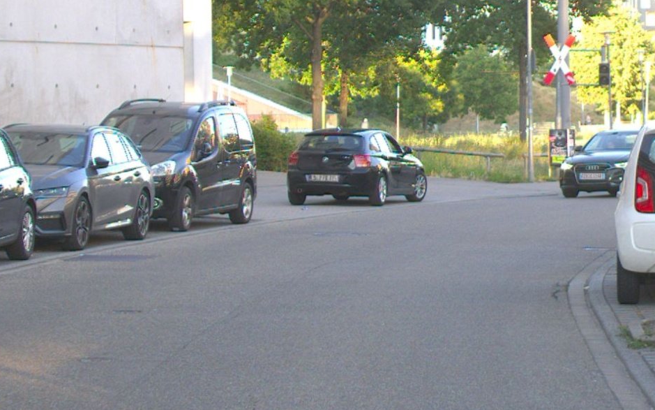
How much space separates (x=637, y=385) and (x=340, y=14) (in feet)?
179

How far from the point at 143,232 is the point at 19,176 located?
7.61m

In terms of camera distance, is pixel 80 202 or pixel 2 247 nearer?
pixel 2 247

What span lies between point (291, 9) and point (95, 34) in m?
24.3

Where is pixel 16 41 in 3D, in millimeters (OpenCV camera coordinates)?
(-5095, -2657, 39297)

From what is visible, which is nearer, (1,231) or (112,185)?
(1,231)

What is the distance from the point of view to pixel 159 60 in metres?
42.8

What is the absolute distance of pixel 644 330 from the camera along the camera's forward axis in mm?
16959

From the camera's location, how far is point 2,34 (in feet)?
128

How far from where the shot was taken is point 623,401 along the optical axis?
1347cm

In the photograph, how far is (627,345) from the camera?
16608mm

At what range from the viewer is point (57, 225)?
26.4m

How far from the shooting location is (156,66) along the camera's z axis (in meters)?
42.6

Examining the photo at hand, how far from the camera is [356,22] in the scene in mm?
70121

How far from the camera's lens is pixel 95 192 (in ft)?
91.7

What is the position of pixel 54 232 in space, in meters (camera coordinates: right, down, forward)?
(-2.98, 0.29, 26.21)

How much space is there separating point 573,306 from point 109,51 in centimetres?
2294

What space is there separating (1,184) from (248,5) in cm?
4203

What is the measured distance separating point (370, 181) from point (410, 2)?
2407 centimetres

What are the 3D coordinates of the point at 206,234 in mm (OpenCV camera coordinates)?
(-1637, 397, 32500)
